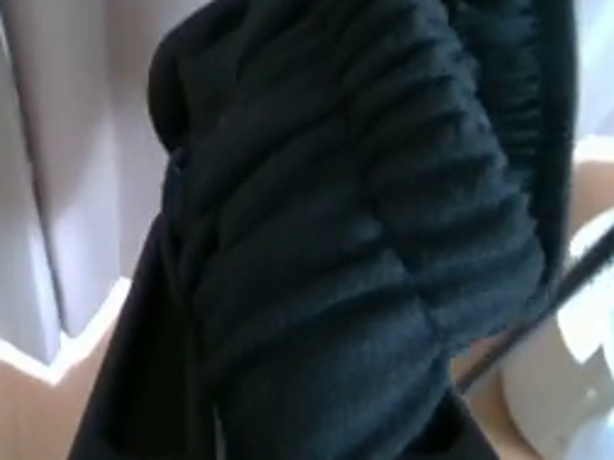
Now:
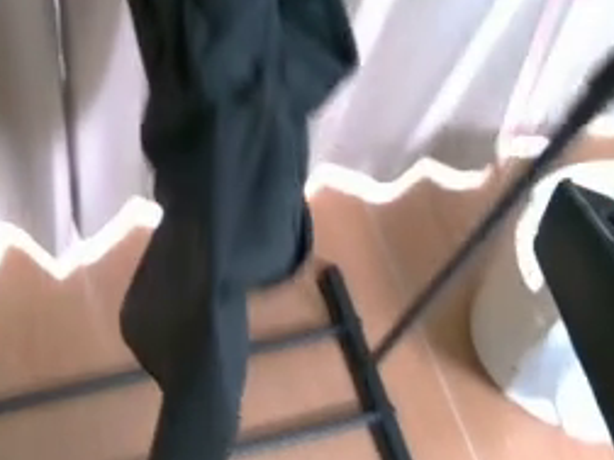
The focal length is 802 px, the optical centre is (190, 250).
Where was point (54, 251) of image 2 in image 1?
[45, 357]
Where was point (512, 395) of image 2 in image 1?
out of view
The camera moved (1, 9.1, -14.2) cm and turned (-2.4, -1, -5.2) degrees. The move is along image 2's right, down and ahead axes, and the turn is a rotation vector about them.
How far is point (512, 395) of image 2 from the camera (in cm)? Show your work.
In image 1: out of view, so can't triangulate
Depth ~ 141.1 cm
